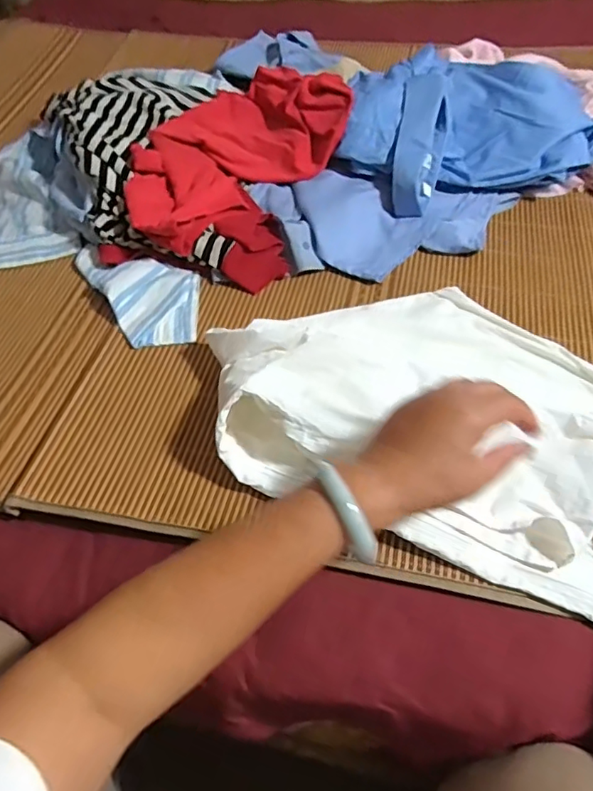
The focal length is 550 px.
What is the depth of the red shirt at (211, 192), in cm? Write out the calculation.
Edge pixels: (331, 73), (243, 290)
Actual size ≈ 31.0 cm
Size in the image = √((331 - 243)² + (290 - 73)²) = 234 px
Distance = focal length × actual size / size in the image = 550 × 31.0 / 234 = 72.9 cm
